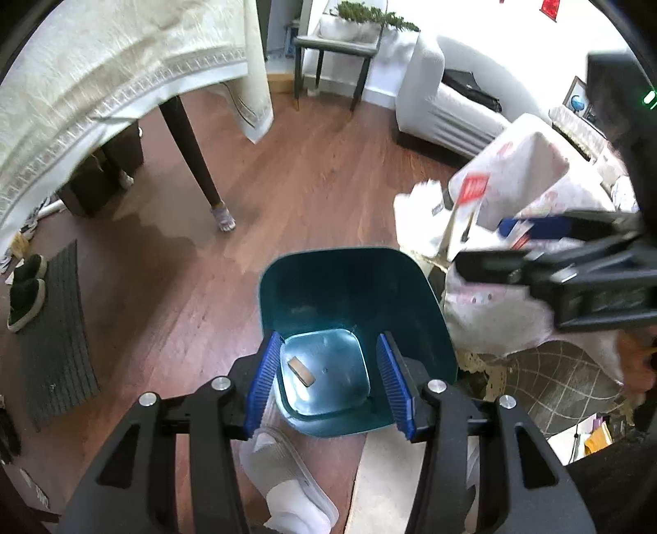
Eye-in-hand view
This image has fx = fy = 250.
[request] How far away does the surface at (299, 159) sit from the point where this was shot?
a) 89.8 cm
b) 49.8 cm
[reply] a) 89.8 cm
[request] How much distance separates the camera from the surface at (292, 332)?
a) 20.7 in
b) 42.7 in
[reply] a) 20.7 in
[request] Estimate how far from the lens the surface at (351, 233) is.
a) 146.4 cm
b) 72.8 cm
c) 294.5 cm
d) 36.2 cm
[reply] b) 72.8 cm
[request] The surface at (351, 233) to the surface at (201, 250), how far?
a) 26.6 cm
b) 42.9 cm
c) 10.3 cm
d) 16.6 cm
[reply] b) 42.9 cm
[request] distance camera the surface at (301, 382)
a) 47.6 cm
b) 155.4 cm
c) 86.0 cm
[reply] a) 47.6 cm
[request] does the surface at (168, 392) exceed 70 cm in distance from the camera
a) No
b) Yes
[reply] a) No
